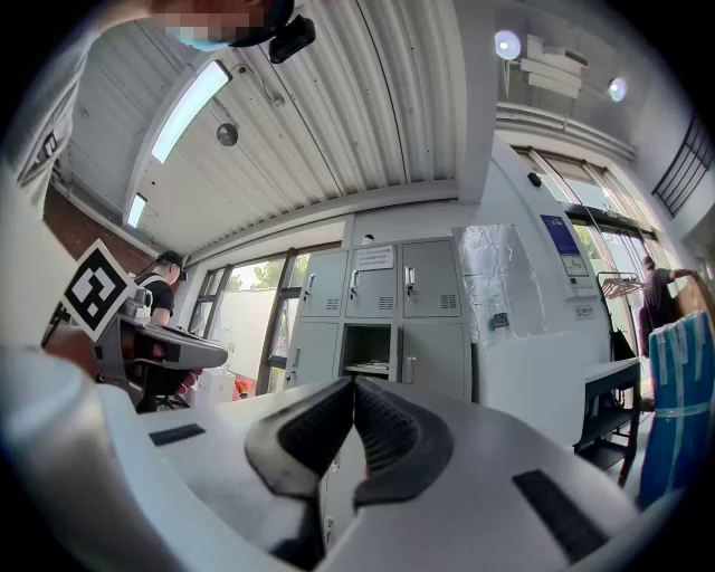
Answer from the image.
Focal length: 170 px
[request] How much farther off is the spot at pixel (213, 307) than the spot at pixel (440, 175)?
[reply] 98 centimeters
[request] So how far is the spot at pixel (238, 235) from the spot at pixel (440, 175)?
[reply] 287 centimeters
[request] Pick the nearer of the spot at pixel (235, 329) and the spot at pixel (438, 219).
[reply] The spot at pixel (438, 219)
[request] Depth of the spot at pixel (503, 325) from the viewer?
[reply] 60 centimeters
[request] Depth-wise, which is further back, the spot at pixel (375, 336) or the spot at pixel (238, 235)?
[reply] The spot at pixel (238, 235)
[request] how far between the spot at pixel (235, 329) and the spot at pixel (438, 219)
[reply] 296 centimeters
